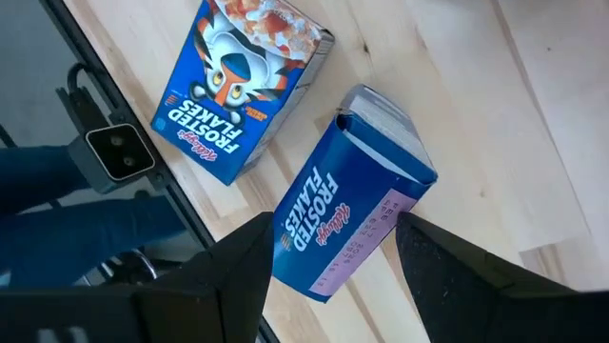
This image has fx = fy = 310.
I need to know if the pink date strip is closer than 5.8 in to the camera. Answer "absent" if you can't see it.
yes
